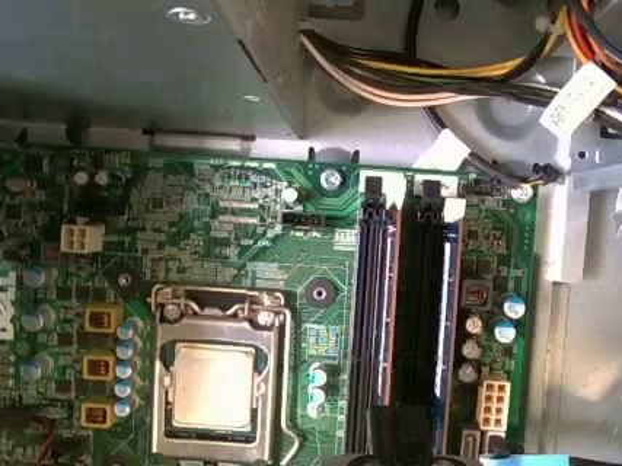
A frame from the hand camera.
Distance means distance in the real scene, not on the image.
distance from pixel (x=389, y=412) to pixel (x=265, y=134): 115 mm
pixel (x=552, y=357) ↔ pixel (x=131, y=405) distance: 169 mm
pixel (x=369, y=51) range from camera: 208 mm
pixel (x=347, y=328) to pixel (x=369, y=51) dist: 103 mm
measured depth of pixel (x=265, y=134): 218 mm
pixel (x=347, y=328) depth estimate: 220 mm
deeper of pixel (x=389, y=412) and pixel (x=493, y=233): pixel (x=493, y=233)
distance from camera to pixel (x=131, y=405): 223 mm
